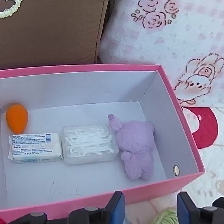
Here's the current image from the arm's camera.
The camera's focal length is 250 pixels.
longest dimension the purple plush at column 136, row 149 10.3cm
Which of the pink box at column 93, row 197 and the purple plush at column 136, row 149 is the camera farther from? the purple plush
